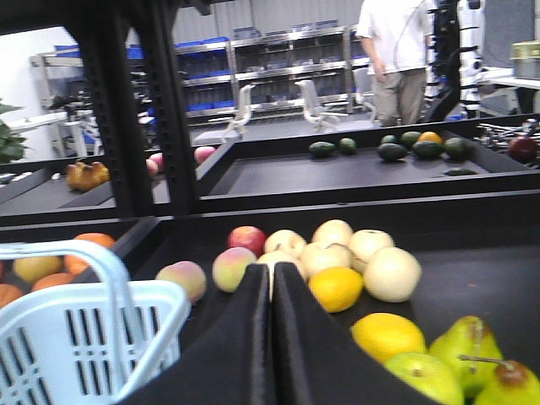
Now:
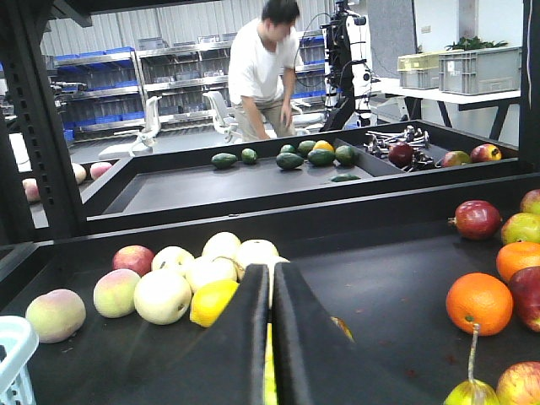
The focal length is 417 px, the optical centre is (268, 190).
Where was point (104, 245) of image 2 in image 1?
[218, 223]
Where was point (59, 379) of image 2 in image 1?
[187, 343]
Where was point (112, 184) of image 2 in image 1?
[218, 167]
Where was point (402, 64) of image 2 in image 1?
[517, 52]
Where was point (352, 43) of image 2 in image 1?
[462, 29]
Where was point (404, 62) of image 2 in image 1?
[520, 50]
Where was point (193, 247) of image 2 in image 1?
[303, 232]
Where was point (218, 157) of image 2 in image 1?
[316, 145]
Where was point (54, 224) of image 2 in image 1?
[174, 201]
